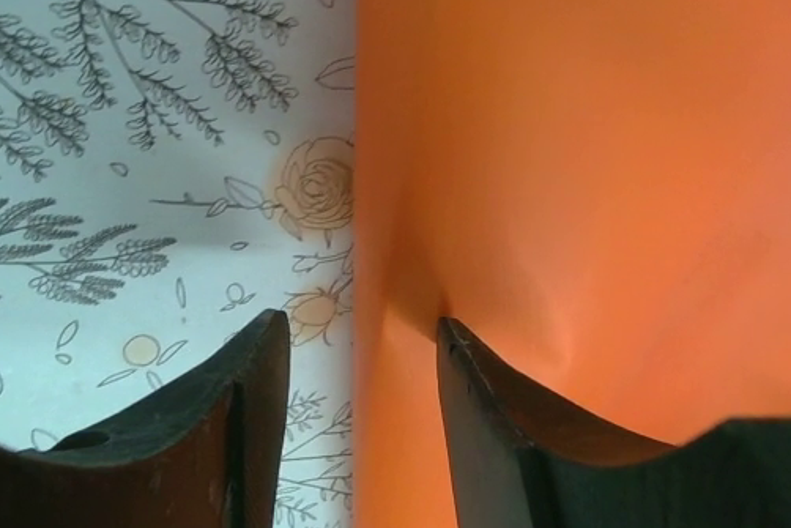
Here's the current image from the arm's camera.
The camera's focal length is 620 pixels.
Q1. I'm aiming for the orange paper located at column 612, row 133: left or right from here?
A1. Right

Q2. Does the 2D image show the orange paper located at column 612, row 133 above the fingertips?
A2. Yes

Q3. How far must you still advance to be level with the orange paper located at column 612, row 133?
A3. 2.2in

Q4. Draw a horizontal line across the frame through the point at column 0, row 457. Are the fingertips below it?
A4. No

